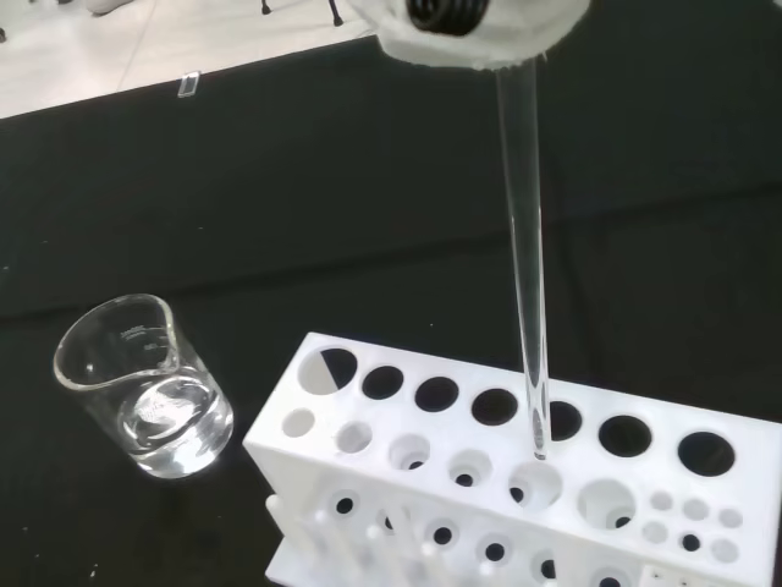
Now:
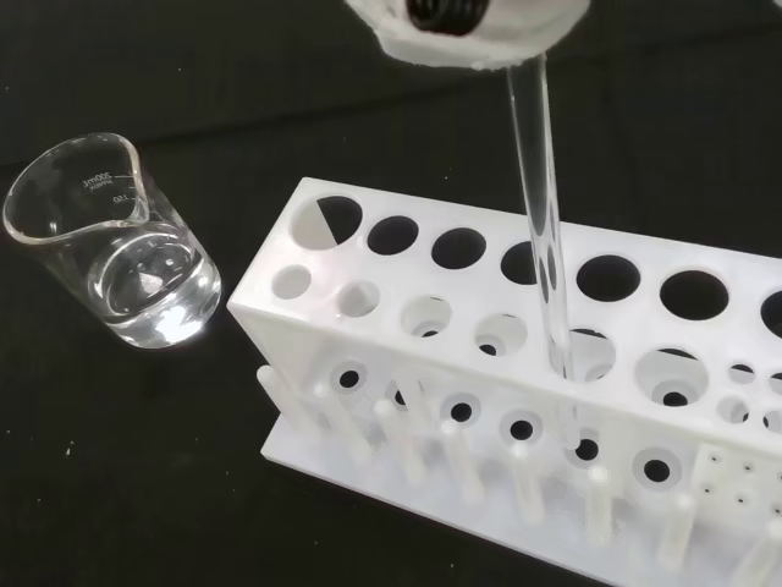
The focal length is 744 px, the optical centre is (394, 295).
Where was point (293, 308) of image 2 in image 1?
[299, 445]
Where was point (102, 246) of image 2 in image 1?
[132, 388]
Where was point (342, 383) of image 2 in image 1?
[339, 509]
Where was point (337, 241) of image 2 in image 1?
[337, 387]
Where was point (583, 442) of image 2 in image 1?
[546, 562]
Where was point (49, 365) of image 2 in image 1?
[76, 493]
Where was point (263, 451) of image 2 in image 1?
[267, 573]
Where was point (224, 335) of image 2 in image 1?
[234, 467]
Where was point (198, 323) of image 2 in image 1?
[211, 455]
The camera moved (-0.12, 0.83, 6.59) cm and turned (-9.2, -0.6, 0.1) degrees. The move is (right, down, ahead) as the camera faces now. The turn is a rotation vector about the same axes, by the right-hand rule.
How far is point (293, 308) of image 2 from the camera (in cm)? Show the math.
Match in image 1: (299, 445)
Lens distortion: small
With the camera's turn undone = (299, 445) rotated by (9.2, 0.6, -0.1) degrees = (309, 324)
Shift in x = 309 − 293 = 16 px
Pixels from centre = 309 − 394 = -85 px
Depth = (focal length × move right − pixels from centre × move ahead) / shift = (744 × (-0.12) − (-85) × 6.59) / 16 = (-89.28 − (-560.15)) / 16 = 470.87 / 16 = 29.4 cm
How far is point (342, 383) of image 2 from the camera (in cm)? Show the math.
Match in image 1: (339, 509)
Lens distortion: small
With the camera's turn undone = (339, 509) rotated by (9.2, 0.6, -0.1) degrees = (349, 384)
Shift in x = 349 − 342 = 7 px, too small to triangulate
Estimated depth ≈ 36.4 cm
